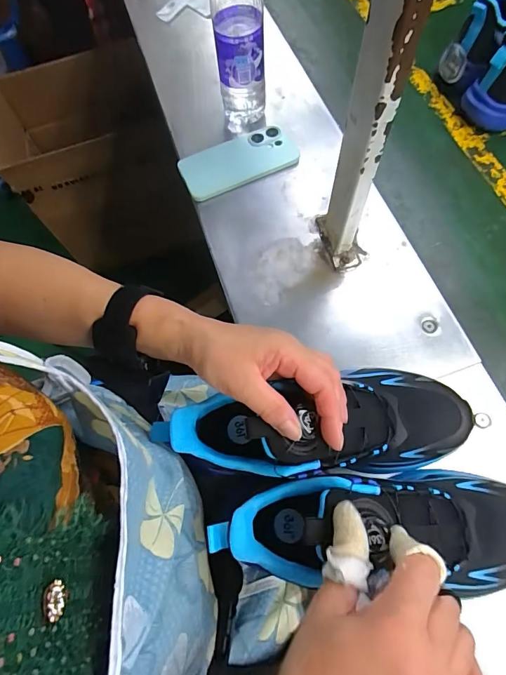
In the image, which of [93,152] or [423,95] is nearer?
[423,95]

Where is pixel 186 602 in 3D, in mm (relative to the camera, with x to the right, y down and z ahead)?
(-44, 168, 267)

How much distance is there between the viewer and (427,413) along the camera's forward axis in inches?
14.25

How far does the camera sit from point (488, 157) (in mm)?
535

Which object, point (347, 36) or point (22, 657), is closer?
point (22, 657)

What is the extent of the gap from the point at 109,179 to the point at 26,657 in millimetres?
946

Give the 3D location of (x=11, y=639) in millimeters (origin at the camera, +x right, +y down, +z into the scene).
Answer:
(-82, 100, 139)

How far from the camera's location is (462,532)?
309 mm

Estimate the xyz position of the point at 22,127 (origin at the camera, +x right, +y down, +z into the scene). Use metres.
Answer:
(-0.650, -0.598, 1.040)

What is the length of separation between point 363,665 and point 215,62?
73.2cm

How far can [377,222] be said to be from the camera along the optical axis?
489 millimetres

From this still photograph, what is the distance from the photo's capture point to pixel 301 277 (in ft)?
1.563

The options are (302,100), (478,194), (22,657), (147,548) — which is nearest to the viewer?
(22,657)

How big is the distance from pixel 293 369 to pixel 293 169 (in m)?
0.352

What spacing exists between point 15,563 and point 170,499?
0.130 m

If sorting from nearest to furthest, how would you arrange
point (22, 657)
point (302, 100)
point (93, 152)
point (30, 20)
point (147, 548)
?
point (22, 657) < point (147, 548) < point (302, 100) < point (93, 152) < point (30, 20)

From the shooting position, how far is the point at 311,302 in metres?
0.464

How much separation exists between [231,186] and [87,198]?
1.882 ft

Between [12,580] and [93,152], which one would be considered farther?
[93,152]

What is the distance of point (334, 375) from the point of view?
30.3cm

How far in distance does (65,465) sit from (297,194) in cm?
44.2

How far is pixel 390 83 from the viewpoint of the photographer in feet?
0.860

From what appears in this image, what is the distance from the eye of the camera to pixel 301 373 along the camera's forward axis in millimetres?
286
